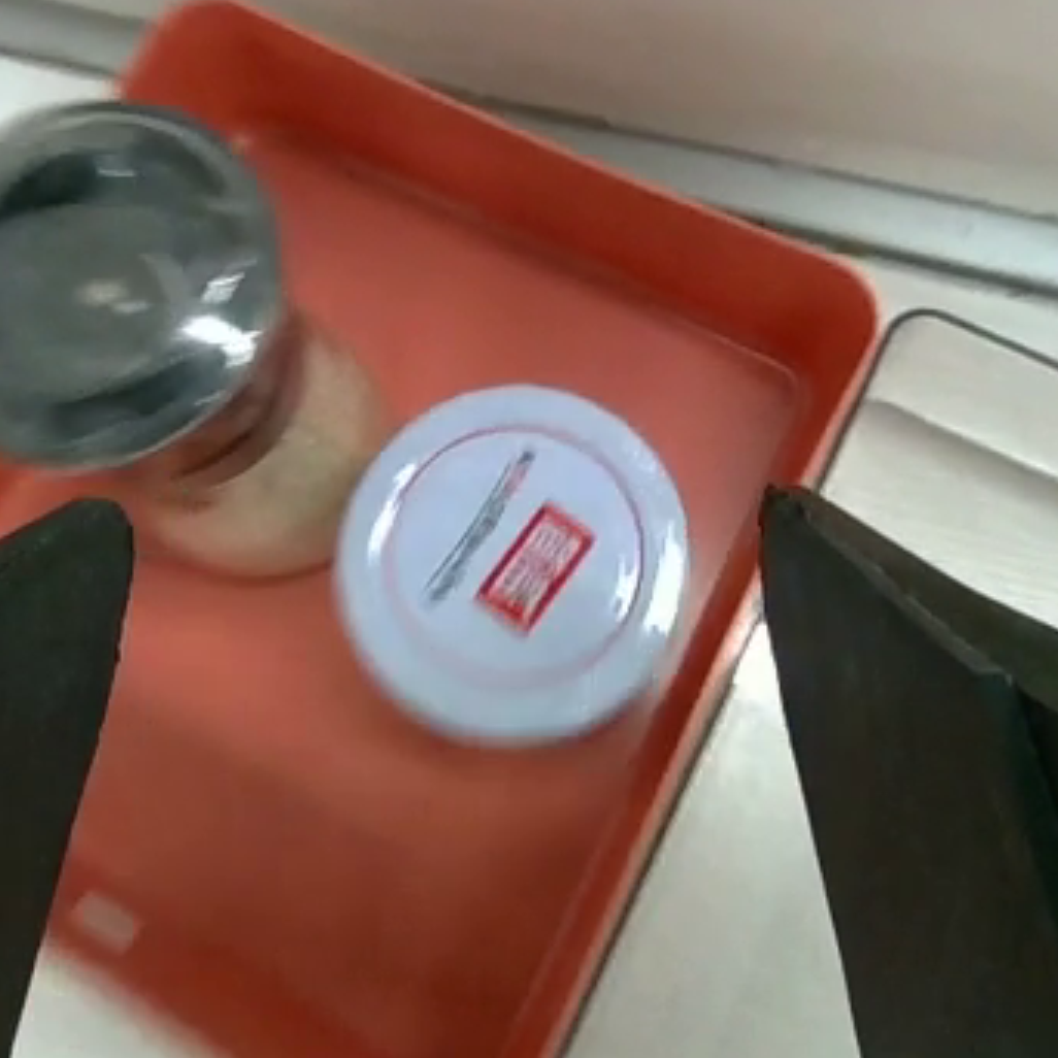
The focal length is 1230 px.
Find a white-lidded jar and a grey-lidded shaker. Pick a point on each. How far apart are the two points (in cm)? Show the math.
White-lidded jar: at (511, 561), depth ≈ 20.6 cm
Grey-lidded shaker: at (94, 307), depth ≈ 18.9 cm
Gap in the image plane ≈ 7.7 cm
Depth gap = 20.6 − 18.9 = 1.7 cm
Total distance = √(gap in the image plane² + depth gap²) = √(7.7² + 1.7²) = 7.9 cm
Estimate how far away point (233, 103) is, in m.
0.316
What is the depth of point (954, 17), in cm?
26.3
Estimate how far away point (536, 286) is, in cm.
32.1
